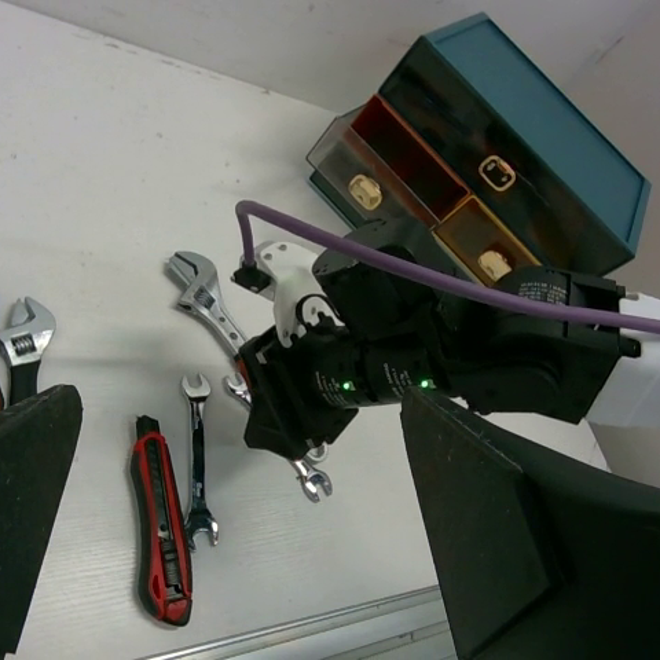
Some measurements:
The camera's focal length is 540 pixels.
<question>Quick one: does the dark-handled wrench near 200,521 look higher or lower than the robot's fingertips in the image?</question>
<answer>Lower.</answer>
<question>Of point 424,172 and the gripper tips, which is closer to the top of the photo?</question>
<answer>Point 424,172.</answer>
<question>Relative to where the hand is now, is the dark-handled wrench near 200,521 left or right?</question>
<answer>Left.</answer>
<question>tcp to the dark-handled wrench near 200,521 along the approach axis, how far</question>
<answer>Approx. 7.8 cm.</answer>
